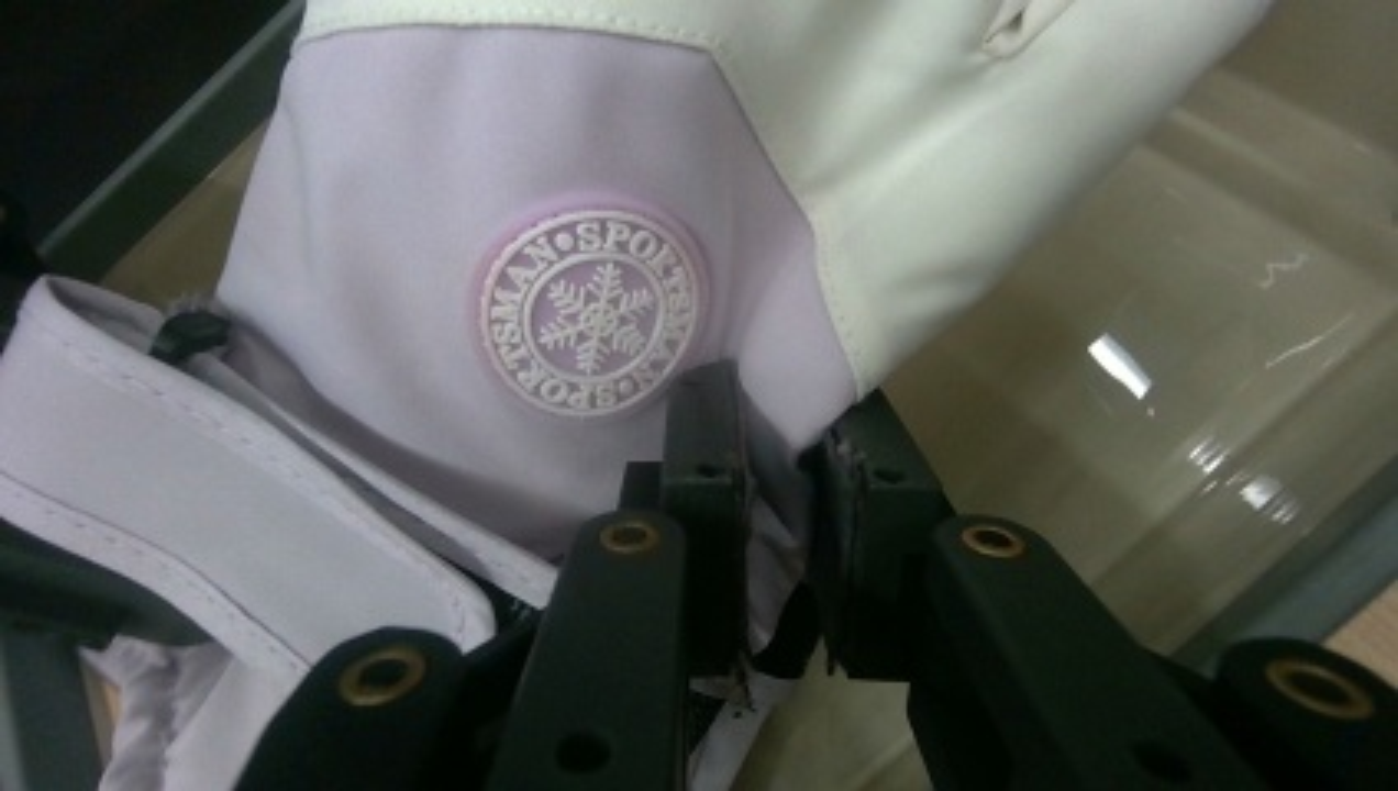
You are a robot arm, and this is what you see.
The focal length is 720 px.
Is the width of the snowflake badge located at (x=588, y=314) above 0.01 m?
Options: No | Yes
Yes
